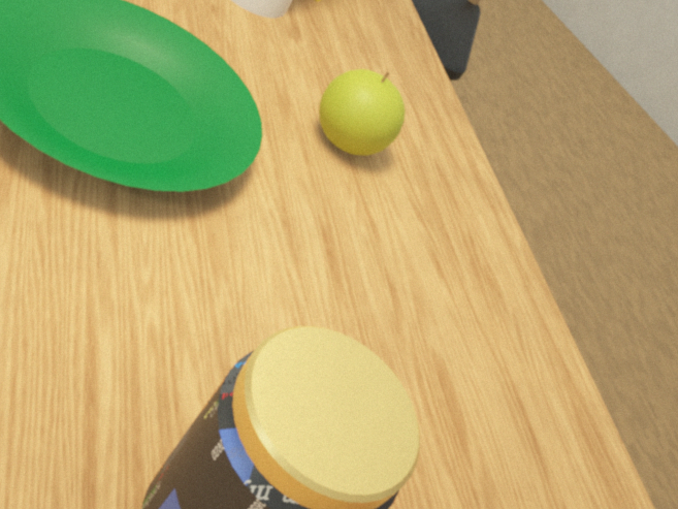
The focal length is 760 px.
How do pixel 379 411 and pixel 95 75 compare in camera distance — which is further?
pixel 95 75

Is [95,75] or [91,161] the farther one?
[95,75]

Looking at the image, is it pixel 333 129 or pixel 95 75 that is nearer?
pixel 95 75

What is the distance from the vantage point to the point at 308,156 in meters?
0.61

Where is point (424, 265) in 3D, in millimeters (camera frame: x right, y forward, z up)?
(66, 595, -9)

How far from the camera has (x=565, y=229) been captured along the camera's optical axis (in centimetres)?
226.9

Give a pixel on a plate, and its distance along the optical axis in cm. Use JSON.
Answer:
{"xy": [110, 88], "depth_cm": 54.3}

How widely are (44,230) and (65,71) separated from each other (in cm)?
15.1

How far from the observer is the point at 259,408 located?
276 mm

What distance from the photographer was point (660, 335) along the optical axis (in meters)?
2.13

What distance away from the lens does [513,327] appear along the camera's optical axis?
1.962 feet

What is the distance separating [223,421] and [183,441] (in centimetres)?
4.7

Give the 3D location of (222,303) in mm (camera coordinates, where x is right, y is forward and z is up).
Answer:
(-71, 466, -30)

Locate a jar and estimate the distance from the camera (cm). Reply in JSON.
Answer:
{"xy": [286, 454], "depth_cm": 26.8}

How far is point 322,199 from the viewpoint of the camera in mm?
586

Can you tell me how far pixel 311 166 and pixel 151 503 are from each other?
0.33m

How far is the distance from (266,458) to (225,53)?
46.6 cm

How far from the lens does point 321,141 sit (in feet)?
2.10

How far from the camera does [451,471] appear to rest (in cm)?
46.8
